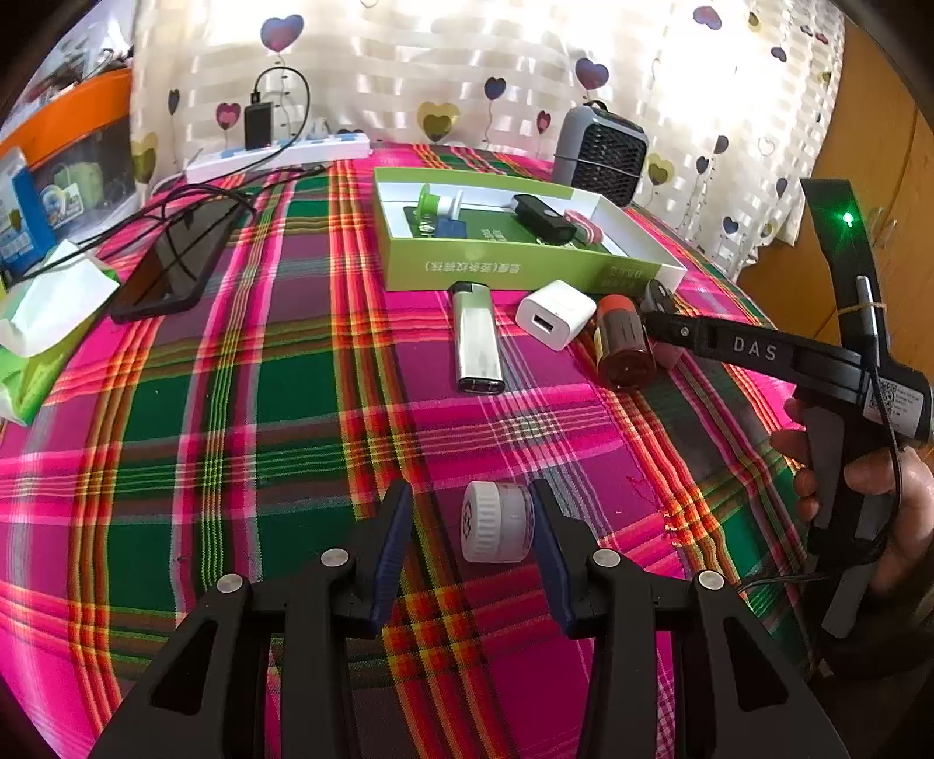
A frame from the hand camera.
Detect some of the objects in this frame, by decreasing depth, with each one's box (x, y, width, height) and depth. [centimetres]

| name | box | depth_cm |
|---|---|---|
| white power strip | [185, 133, 187, 50] | 36.6 |
| gray portable heater | [552, 106, 97, 102] | 32.0 |
| green cardboard box | [374, 167, 312, 128] | 20.2 |
| white USB charger | [516, 280, 80, 71] | 18.3 |
| brown glass bottle | [594, 294, 62, 97] | 16.6 |
| silver lighter | [449, 281, 56, 114] | 16.2 |
| small white-capped jar | [461, 481, 73, 82] | 10.6 |

